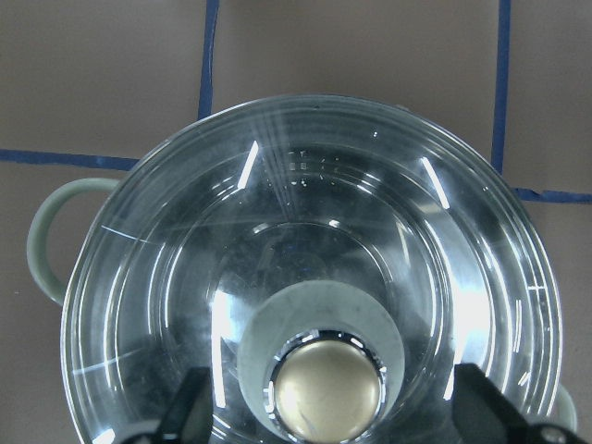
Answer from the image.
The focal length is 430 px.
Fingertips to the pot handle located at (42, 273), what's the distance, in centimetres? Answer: roughly 15.5 centimetres
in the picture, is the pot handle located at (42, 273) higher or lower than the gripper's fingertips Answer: higher
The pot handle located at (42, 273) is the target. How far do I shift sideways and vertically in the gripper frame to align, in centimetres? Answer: 14.1 centimetres left, 2.5 centimetres up
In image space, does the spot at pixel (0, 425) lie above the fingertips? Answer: no
